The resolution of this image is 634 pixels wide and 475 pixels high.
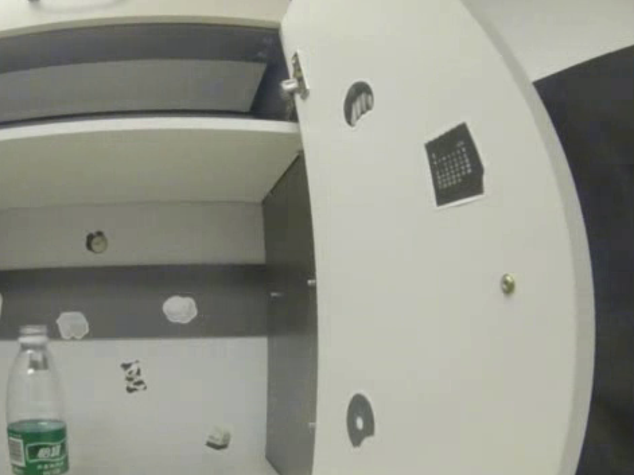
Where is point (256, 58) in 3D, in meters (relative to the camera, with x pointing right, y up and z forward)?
(-0.057, 0.279, 0.543)

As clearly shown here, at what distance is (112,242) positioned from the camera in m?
0.577

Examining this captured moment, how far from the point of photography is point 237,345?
600 mm

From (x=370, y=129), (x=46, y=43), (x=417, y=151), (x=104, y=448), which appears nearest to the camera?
(x=417, y=151)

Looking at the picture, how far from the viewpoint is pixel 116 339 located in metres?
0.541

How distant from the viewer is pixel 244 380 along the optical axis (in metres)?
0.590

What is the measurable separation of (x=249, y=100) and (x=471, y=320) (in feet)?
1.914

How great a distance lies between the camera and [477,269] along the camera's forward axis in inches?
7.87

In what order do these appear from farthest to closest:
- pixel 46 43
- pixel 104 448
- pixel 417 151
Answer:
1. pixel 104 448
2. pixel 46 43
3. pixel 417 151

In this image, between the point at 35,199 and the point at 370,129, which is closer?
the point at 370,129

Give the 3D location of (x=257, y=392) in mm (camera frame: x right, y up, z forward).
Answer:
(-80, -257, 592)

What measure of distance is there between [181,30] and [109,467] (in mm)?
647

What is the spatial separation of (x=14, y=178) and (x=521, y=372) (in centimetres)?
55.4

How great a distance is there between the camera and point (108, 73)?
1.696ft

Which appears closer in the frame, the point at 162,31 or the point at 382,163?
the point at 382,163

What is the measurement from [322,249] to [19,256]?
455mm

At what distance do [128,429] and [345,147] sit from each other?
0.513 meters

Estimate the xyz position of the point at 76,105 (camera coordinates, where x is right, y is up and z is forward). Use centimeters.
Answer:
(-34.8, 25.9, 58.0)

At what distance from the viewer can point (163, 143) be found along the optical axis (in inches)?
17.06

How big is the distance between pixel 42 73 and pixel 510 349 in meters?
0.611

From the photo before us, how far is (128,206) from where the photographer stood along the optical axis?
0.599 meters

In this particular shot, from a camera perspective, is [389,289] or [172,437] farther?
[172,437]

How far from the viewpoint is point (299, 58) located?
1.395ft
